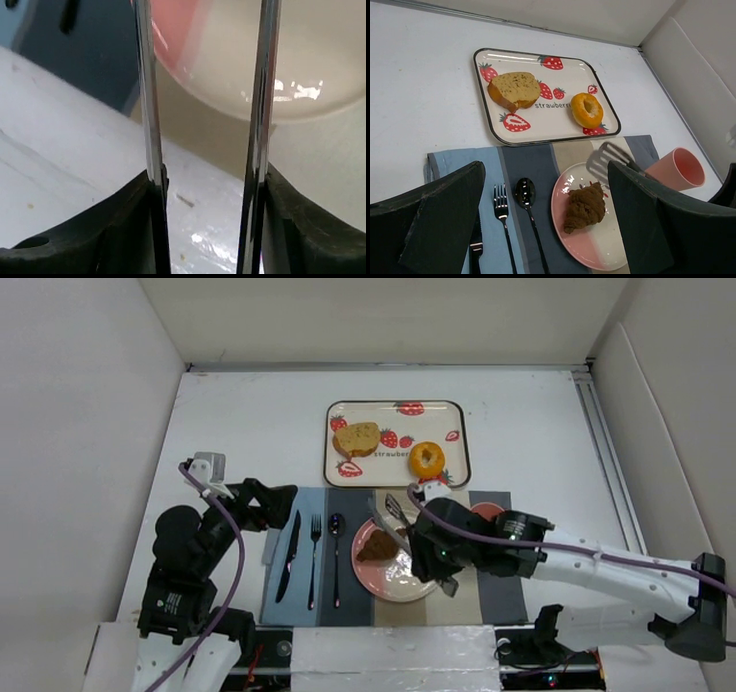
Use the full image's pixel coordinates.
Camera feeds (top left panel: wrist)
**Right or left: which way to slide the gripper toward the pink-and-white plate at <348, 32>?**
Right.

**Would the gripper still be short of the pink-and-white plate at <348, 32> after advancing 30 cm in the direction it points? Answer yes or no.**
no

